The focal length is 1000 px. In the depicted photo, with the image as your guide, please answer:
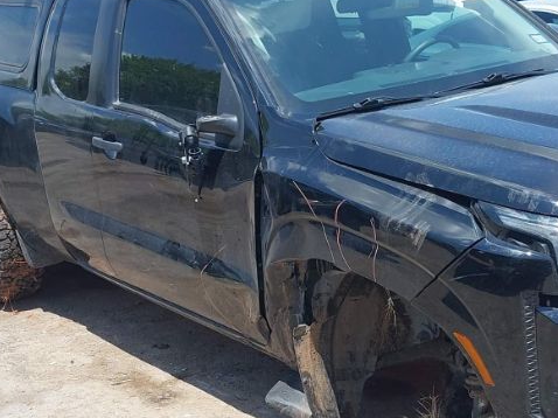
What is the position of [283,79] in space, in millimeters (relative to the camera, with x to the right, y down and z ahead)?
(17, -503, 3925)

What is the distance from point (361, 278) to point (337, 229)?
11.8 inches

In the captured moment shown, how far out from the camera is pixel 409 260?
3141mm

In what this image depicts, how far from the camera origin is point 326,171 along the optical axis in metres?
3.51

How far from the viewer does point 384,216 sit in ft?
10.5

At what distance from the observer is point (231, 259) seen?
407 centimetres

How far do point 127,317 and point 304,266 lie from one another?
264cm

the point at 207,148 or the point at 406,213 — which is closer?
the point at 406,213

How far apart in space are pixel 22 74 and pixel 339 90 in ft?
7.38

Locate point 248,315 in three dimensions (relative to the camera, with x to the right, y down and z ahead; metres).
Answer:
(-0.12, 0.43, 4.10)

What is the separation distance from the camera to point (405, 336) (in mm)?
3883

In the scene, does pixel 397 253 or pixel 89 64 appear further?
pixel 89 64

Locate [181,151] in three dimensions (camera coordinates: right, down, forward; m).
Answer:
(-0.40, -0.24, 4.17)

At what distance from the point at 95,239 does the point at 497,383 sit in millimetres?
2592

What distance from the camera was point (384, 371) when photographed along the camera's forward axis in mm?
4567

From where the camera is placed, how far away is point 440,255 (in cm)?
303

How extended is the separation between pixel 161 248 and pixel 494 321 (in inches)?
76.6

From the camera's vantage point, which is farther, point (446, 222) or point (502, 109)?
point (502, 109)

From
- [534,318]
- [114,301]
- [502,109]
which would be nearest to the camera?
[534,318]

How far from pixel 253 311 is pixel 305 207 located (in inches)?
26.5

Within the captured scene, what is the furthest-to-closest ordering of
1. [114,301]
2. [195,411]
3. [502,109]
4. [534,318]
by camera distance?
[114,301] > [195,411] > [502,109] > [534,318]

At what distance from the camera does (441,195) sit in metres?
3.11

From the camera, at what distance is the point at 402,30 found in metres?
4.35
